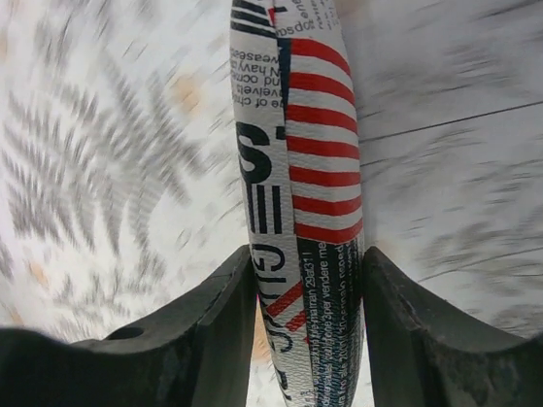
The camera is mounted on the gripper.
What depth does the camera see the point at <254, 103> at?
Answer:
Measured from the camera, the point at <254, 103> is 11.8 centimeters away.
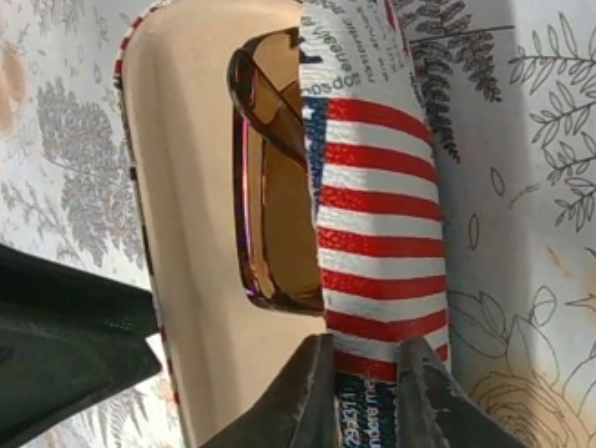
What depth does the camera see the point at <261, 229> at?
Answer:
Measured from the camera, the point at <261, 229> is 16.9 centimeters away.
